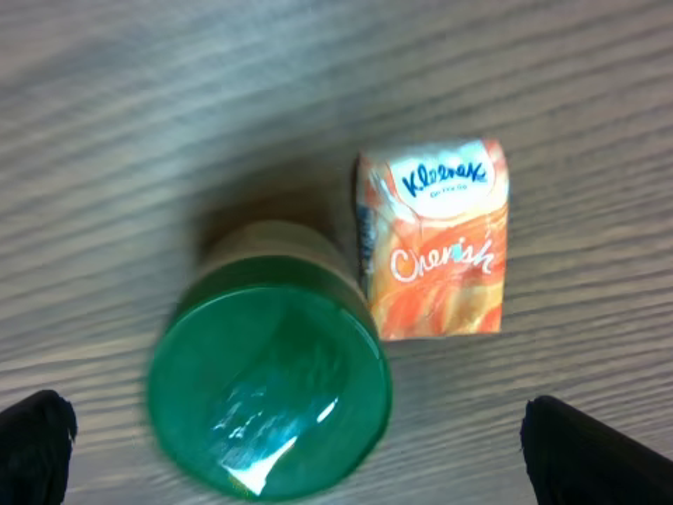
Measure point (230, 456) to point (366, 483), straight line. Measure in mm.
approximately 133 millimetres
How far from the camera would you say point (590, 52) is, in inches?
approximately 7.4 inches
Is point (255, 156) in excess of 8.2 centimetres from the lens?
yep
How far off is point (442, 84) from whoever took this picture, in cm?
approximately 18.5 centimetres
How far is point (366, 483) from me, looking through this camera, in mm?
approximately 228 millimetres
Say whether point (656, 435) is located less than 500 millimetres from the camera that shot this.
yep
